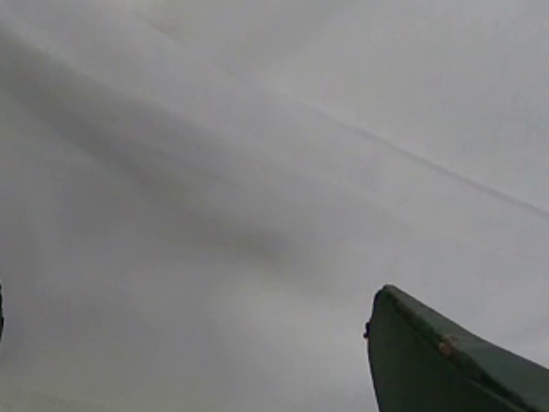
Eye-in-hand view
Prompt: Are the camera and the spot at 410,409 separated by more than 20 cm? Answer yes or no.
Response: No

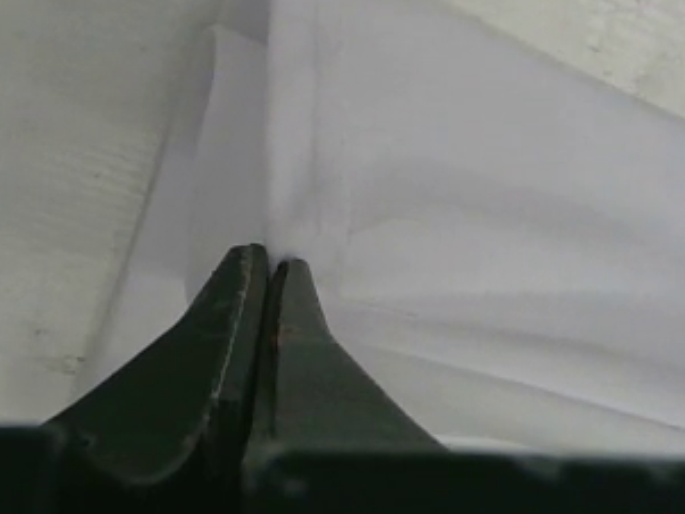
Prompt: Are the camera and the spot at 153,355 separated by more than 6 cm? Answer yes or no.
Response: Yes

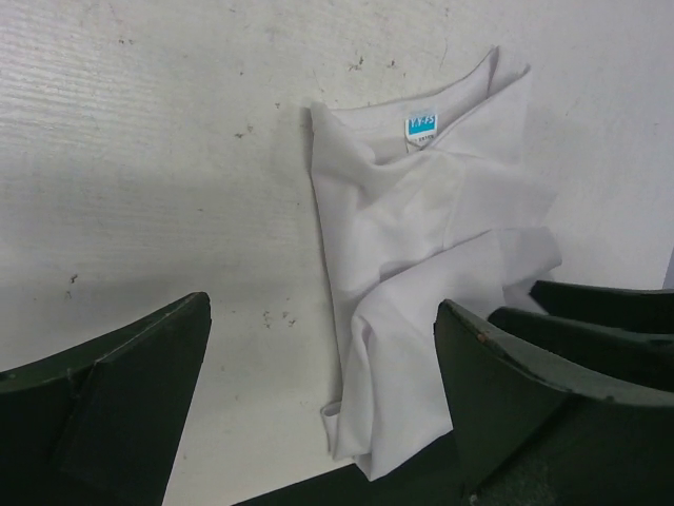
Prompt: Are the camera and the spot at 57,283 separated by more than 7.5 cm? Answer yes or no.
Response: Yes

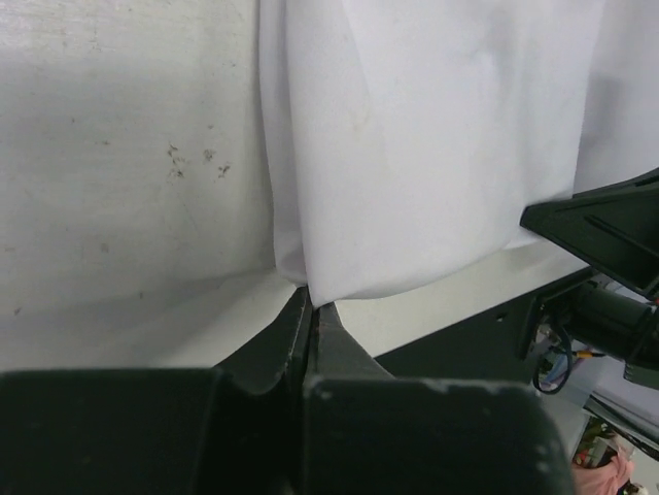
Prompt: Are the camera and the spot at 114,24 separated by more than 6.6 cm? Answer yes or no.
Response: Yes

